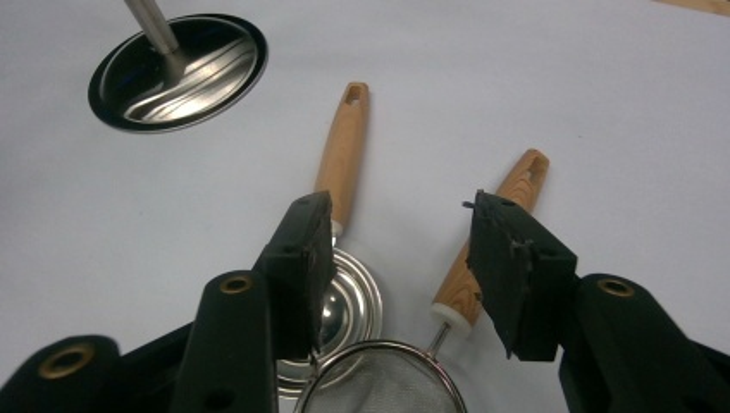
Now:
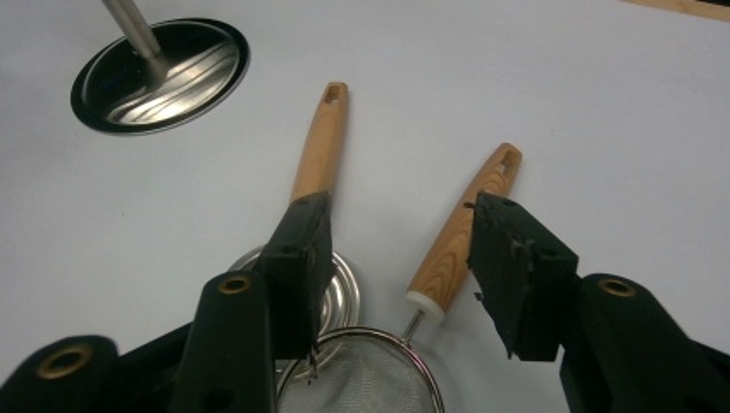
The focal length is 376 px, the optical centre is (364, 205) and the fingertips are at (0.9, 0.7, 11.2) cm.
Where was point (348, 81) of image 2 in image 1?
[369, 82]
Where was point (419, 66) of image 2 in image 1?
[441, 66]
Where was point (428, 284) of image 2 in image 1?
[454, 297]
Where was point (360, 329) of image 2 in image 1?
[383, 342]
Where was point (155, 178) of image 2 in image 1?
[172, 177]
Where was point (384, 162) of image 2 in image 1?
[406, 167]
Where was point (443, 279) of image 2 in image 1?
[470, 292]
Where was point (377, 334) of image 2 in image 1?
[402, 347]
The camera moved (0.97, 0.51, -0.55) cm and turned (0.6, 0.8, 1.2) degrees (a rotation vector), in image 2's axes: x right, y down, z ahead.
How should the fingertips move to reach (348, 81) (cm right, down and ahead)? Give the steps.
Same point in image 1: (369, 82)
Lens distortion: small
Without the rotation = (369, 82) rotated by (-0.6, -0.8, -1.2) degrees = (361, 86)
Disparity in x = 361 − 348 = 13 px
Pixels from centre = 361 − 364 = -3 px
Depth = (focal length × move right − pixels from centre × move ahead) ÷ disparity = (376 × 0.97 − (-3) × (-0.55)) ÷ 13 = (364.72 − 1.65) ÷ 13 = 363.07 ÷ 13 = 27.9 cm
Right of the camera = (x − centre x) × depth ÷ focal length = (348 − 364) × 27.9 ÷ 376 = -1.2 cm
Down from the camera = (y − centre y) × depth ÷ focal length = (81 − 205) × 27.9 ÷ 376 = -9.2 cm
Offset = (right, down, depth) − fingertips = (-1.2, -9.2, 27.9) − (0.9, 0.7, 11.2) = (-2.1, -9.9, 16.7) cm
Between the fingers? no
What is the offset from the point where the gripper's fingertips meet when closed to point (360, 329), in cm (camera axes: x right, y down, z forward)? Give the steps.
Same point in image 1: (383, 342)
Lens distortion: small
Without the rotation = (383, 342) rotated by (-0.6, -0.8, -1.2) degrees = (381, 346)
Disparity in x = 381 − 360 = 21 px
Pixels from centre = 381 − 364 = 17 px
Depth = (focal length × move right − pixels from centre × move ahead) ÷ disparity = (376 × 0.97 − 17 × (-0.55)) ÷ 21 = (364.72 − (-9.35)) ÷ 21 = 374.07 ÷ 21 = 17.8 cm
Right of the camera = (x − centre x) × depth ÷ focal length = (360 − 364) × 17.8 ÷ 376 = -0.2 cm
Down from the camera = (y − centre y) × depth ÷ focal length = (329 − 205) × 17.8 ÷ 376 = 5.9 cm
Offset = (right, down, depth) − fingertips = (-0.2, 5.9, 17.8) − (0.9, 0.7, 11.2) = (-1.1, 5.2, 6.6) cm
Between the fingers? no
